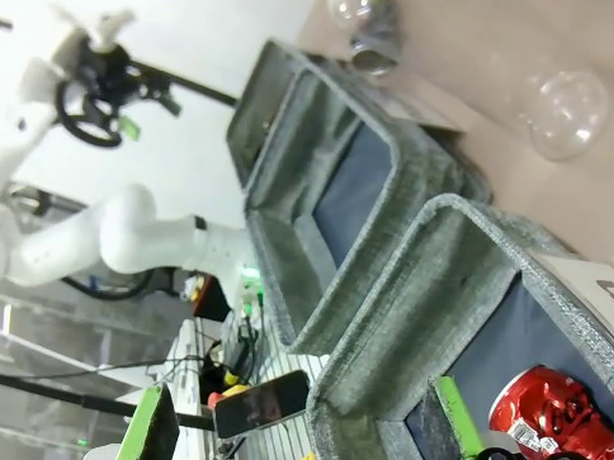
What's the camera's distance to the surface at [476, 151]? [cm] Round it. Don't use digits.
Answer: thirty-nine centimetres
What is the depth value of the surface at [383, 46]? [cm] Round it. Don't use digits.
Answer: twenty-five centimetres
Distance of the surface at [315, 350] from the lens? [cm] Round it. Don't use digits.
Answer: forty-one centimetres
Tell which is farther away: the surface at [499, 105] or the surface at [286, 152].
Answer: the surface at [286, 152]
